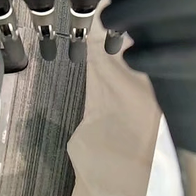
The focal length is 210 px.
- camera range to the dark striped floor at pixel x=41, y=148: 0.619 m.
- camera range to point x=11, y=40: 0.137 m.
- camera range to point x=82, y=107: 0.628 m.
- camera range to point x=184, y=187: 0.084 m.
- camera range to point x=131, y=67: 0.068 m.
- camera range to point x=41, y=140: 0.613 m.
